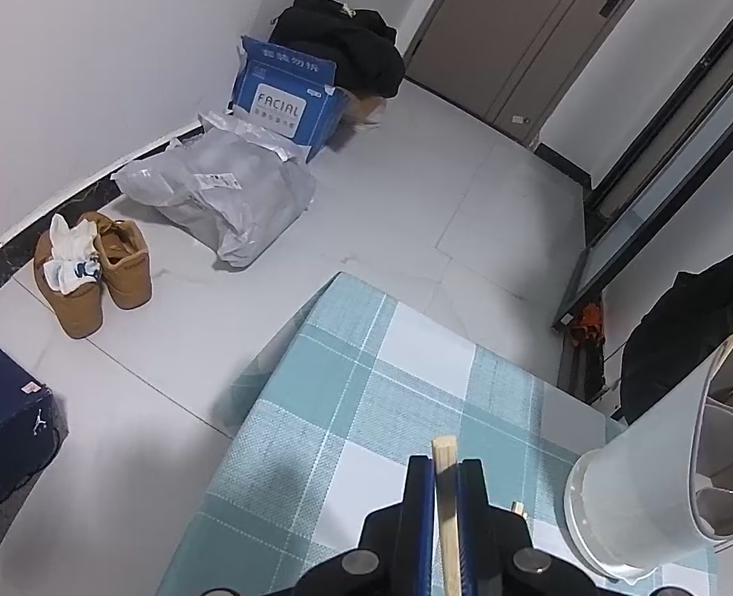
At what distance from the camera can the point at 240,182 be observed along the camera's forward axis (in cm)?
91.6

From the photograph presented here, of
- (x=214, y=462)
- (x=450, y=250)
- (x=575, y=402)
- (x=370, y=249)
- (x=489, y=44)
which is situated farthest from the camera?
(x=489, y=44)

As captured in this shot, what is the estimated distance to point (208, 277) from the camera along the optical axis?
0.89m

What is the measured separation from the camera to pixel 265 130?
114.2 cm

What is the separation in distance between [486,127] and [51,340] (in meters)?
2.23

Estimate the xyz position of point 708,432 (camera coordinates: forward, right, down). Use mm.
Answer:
(221, 215, 80)

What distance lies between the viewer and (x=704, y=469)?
0.25m

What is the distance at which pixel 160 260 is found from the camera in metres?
0.88

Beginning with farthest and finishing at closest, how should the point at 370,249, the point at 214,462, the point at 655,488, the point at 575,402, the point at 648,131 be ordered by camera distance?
the point at 648,131
the point at 370,249
the point at 214,462
the point at 575,402
the point at 655,488

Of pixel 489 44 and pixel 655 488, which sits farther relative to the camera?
pixel 489 44

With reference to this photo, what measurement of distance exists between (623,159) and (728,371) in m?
2.11

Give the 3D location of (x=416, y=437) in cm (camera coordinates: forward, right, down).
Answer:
(29.6, 3.3, 9.3)

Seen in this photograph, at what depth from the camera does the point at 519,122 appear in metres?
2.30

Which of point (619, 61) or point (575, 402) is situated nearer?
point (575, 402)

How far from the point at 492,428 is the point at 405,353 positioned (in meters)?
0.09

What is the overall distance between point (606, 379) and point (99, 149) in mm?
1293

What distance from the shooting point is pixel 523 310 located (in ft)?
3.99

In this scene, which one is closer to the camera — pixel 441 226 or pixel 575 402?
pixel 575 402

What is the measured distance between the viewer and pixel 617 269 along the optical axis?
3.375 ft

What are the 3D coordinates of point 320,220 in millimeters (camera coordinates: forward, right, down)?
(1152, -120, -196)

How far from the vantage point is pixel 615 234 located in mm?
1366

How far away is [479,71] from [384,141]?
1.03m

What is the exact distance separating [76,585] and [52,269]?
0.48 meters
